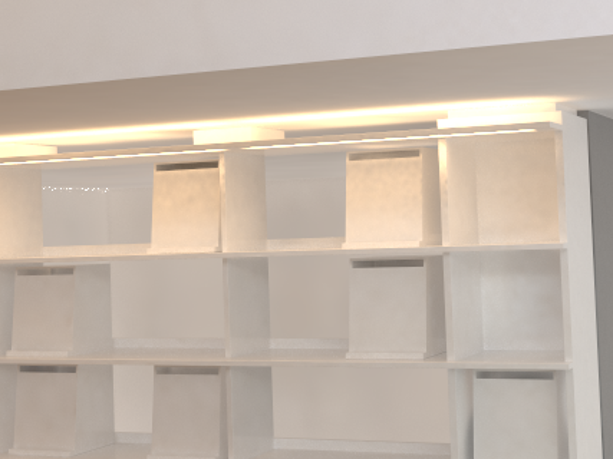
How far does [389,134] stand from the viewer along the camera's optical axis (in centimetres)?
357

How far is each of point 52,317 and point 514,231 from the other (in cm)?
157

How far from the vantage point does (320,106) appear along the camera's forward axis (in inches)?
136

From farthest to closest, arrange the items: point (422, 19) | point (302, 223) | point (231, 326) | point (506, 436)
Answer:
point (302, 223) > point (231, 326) > point (506, 436) > point (422, 19)

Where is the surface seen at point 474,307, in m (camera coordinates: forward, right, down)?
(3.87, 0.51, 0.24)

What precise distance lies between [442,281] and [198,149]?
85 cm

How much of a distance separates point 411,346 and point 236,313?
0.60 metres

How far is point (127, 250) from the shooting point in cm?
449

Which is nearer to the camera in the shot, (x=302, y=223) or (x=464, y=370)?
(x=464, y=370)

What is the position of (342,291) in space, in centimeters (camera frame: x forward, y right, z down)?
(829, 23, 40)

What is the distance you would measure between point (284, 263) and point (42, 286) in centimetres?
419

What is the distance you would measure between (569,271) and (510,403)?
1.43ft

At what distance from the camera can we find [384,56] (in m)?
2.48

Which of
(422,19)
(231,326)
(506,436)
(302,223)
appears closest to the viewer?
(422,19)

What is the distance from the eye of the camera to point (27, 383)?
4.37 meters

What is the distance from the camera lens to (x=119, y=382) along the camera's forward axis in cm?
899

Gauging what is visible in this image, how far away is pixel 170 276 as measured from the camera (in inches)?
347

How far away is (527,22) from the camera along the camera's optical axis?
7.70ft

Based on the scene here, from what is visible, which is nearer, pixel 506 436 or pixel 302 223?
pixel 506 436

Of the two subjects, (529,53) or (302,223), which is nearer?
(529,53)

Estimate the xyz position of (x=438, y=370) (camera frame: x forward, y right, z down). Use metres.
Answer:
(8.03, 0.83, 0.88)

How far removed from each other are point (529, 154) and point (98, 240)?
545 centimetres

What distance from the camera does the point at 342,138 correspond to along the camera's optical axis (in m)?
3.63
